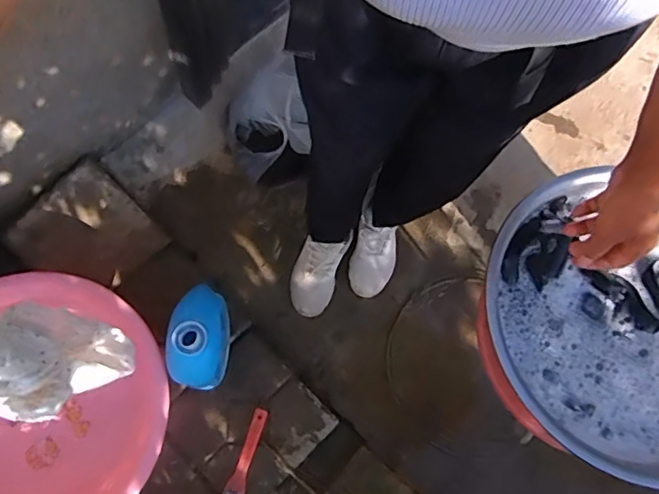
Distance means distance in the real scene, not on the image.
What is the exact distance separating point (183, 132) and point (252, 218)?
25.3cm

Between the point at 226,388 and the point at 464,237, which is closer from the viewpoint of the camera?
the point at 226,388

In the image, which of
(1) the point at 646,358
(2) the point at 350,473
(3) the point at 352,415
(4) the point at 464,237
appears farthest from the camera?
(4) the point at 464,237

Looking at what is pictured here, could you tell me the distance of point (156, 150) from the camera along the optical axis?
1.18 meters

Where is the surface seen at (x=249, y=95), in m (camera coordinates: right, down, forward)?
(-0.168, -0.315, 1.101)

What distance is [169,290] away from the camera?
109.9cm

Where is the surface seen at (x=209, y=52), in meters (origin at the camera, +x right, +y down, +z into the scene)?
(-0.255, -0.410, 1.114)

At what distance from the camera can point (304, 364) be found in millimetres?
1098

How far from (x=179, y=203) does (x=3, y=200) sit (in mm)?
343

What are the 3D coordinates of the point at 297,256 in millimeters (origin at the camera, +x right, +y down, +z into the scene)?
(-70, 20, 1145)

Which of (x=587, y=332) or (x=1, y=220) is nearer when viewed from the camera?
(x=587, y=332)

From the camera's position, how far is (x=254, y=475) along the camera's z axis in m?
0.98

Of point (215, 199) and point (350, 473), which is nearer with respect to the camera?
point (350, 473)

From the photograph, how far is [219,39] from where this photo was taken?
115.0 centimetres

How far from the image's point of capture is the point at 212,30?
1.09 metres

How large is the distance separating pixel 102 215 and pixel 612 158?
3.838 feet

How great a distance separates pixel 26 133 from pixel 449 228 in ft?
2.87

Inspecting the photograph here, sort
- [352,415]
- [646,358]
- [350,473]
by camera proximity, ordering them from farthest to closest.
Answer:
[352,415] > [350,473] > [646,358]

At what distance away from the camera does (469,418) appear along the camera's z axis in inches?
43.75

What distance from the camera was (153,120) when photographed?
117.1 centimetres

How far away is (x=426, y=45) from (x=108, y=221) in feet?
2.61

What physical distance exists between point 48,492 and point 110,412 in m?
0.15

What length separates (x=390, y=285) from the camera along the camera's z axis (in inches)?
45.82
